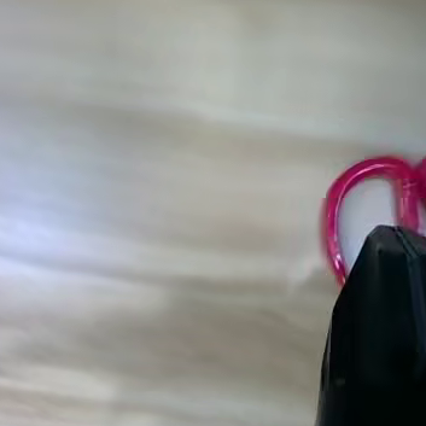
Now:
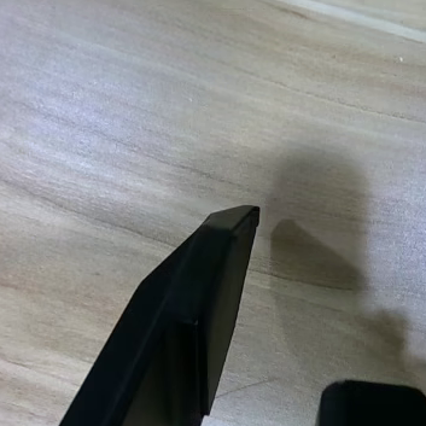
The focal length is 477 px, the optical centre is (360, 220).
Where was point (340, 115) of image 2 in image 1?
[251, 197]
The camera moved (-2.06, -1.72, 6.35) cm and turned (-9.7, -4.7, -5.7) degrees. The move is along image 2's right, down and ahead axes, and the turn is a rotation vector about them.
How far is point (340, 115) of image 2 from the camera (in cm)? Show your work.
Same point in image 1: (251, 197)
Lens distortion: small
Without the rotation = (251, 197) rotated by (9.7, 4.7, 5.7) degrees = (296, 107)
Parallax in x = 296 − 340 = -44 px
Pixels from centre = 296 − 360 = -64 px
Depth = (focal length × move right − pixels from centre × move ahead) / parallax = (477 × (-2.06) − (-64) × 6.35) / (-44) = (-982.62 − (-406.4)) / (-44) = -576.22 / (-44) = 13.1 cm
